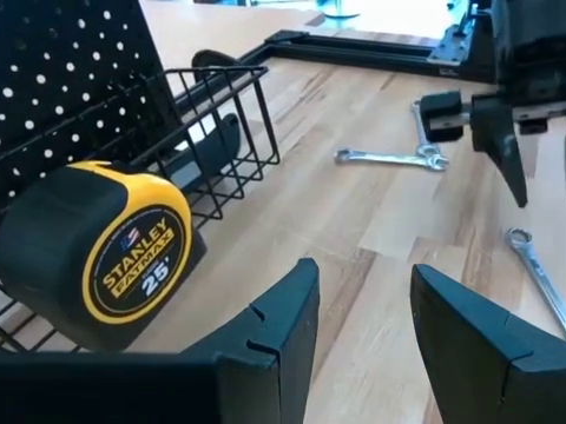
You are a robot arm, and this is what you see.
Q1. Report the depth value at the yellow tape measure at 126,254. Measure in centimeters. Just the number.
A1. 17.1

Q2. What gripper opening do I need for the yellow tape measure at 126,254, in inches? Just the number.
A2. 3.2

